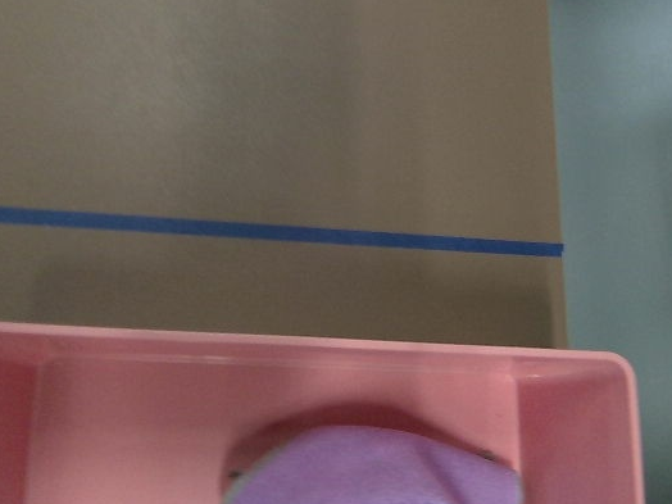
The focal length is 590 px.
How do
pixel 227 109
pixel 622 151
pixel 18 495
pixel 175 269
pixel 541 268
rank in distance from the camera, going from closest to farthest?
pixel 18 495, pixel 175 269, pixel 227 109, pixel 541 268, pixel 622 151

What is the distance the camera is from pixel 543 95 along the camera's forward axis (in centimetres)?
45.2

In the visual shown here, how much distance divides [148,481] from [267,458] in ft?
0.240

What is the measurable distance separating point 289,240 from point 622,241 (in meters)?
1.220

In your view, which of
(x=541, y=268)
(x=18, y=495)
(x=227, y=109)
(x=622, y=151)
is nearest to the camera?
(x=18, y=495)

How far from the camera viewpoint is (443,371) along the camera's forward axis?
390 millimetres

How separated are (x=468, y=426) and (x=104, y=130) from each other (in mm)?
304

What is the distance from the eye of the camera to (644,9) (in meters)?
1.494

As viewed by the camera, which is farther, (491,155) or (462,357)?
(491,155)

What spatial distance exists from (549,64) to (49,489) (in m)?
0.446

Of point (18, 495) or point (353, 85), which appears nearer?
point (18, 495)

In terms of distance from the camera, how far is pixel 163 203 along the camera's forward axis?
1.237 feet

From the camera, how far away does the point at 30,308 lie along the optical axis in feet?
1.142

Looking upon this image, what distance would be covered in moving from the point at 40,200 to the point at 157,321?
10.3 cm

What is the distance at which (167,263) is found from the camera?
37.0 centimetres

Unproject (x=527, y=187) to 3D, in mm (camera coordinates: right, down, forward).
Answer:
(139, -46, 434)

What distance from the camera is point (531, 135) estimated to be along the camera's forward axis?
44.3 cm

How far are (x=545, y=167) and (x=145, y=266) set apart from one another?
291mm

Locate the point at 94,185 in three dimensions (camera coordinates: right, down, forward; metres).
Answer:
(-0.152, -0.042, 0.370)

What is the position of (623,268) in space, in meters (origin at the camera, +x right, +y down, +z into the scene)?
(0.661, 0.039, 1.378)

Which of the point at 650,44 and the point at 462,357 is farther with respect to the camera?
the point at 650,44

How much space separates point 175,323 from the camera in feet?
1.194

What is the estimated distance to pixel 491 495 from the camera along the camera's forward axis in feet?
1.196
